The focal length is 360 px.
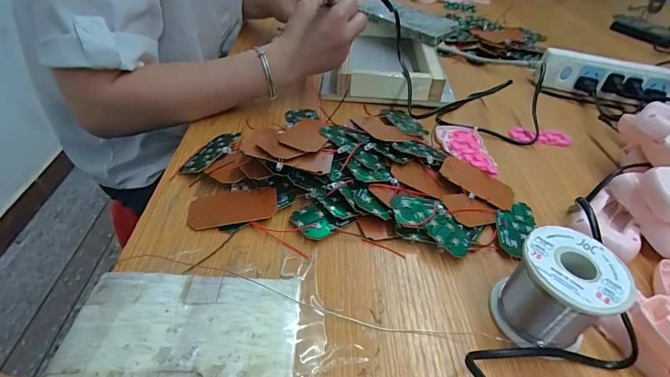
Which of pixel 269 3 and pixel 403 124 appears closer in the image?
pixel 403 124

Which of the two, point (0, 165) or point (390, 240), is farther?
point (0, 165)

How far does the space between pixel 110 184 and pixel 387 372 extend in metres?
0.551

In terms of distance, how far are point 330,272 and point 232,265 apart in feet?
0.245

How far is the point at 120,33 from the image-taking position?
1.143 feet

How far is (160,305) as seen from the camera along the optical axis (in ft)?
0.787

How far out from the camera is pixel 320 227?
302 millimetres

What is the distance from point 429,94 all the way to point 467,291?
0.919ft

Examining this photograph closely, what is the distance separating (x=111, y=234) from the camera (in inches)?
46.49

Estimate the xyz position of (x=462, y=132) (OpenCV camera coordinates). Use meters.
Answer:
(0.156, -0.069, 0.438)

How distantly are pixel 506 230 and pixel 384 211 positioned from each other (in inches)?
4.36

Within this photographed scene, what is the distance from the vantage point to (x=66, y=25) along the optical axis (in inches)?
13.01

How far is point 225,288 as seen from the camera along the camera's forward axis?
0.831 ft

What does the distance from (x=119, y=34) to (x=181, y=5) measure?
0.116m

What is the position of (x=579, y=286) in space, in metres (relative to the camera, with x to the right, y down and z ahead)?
(0.143, 0.057, 0.209)

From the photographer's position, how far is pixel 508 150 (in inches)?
17.43

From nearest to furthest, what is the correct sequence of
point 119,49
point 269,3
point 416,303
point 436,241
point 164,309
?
point 164,309 → point 416,303 → point 436,241 → point 119,49 → point 269,3

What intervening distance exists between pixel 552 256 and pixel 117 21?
42.7 centimetres

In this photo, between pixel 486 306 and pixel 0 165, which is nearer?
pixel 486 306

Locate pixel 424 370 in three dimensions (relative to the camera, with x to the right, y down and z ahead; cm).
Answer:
(5.7, 11.6, 22.7)

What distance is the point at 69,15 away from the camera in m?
0.329

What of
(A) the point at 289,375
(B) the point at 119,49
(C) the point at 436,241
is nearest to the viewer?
(A) the point at 289,375

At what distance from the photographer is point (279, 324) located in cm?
23.6
